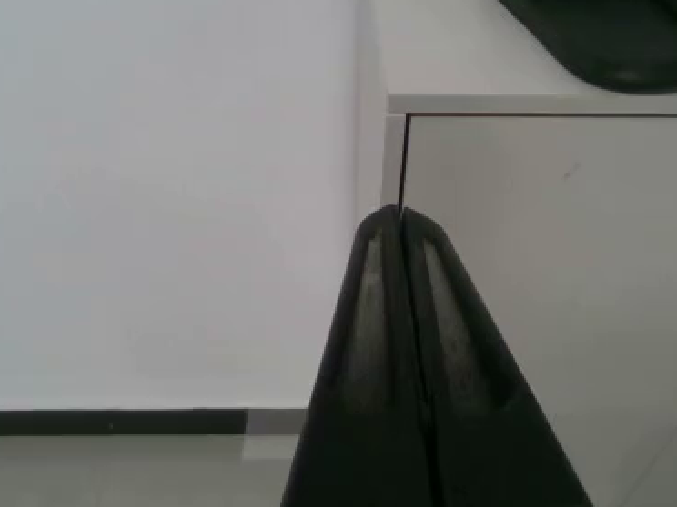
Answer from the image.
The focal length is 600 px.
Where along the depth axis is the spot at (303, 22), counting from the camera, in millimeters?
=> 452 millimeters
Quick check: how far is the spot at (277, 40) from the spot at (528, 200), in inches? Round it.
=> 11 inches
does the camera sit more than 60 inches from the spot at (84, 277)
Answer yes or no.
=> no
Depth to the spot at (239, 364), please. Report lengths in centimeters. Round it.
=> 72 centimeters
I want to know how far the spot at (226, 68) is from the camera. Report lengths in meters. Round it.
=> 0.47 meters
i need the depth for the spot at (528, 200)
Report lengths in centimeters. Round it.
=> 26 centimeters
